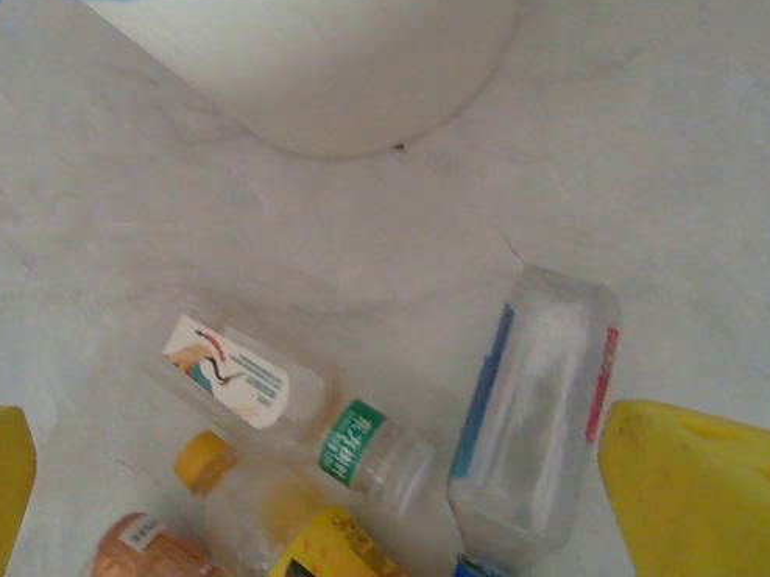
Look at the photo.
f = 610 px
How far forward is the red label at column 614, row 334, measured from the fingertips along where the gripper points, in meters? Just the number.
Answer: 0.158
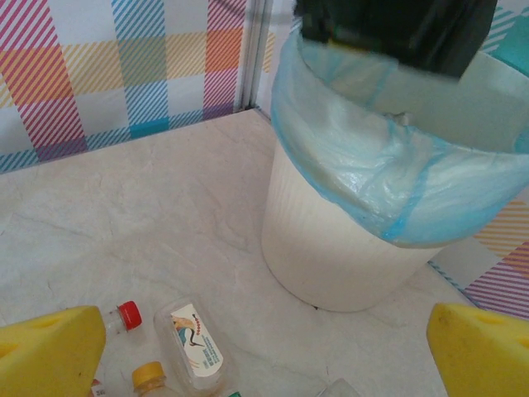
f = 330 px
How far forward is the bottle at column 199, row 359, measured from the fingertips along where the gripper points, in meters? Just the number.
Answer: 0.153
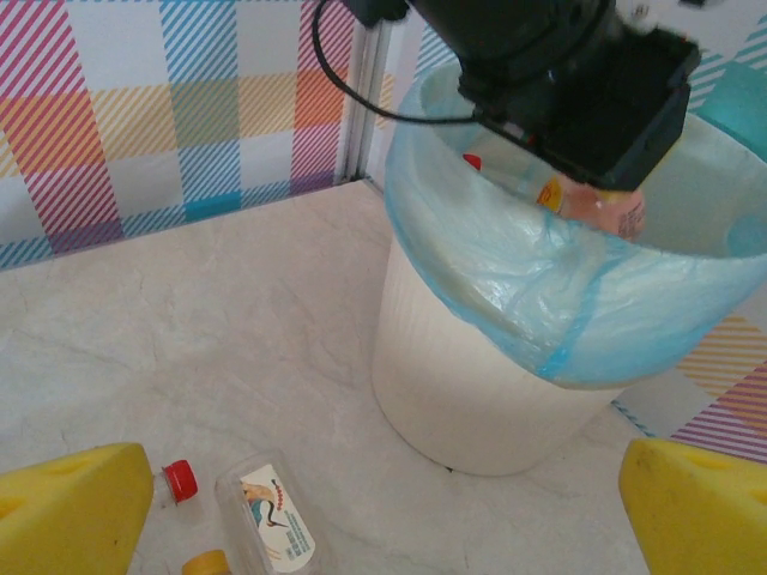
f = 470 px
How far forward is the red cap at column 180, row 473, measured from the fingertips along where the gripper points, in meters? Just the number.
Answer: 0.193
